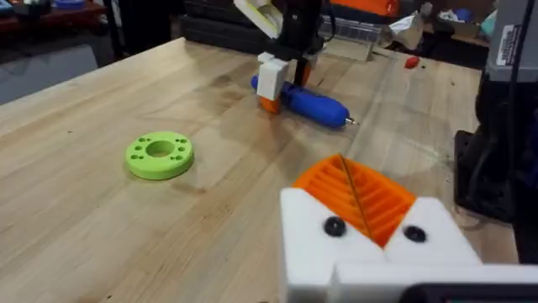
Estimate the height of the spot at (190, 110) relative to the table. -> 0.0 centimeters
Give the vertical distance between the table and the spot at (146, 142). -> 2.1 centimeters
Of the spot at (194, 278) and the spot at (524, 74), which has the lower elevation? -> The spot at (194, 278)
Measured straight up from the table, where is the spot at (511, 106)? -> 13.8 centimeters
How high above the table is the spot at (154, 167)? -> 2.0 centimeters
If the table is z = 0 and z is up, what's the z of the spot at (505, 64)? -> 17.2 centimeters
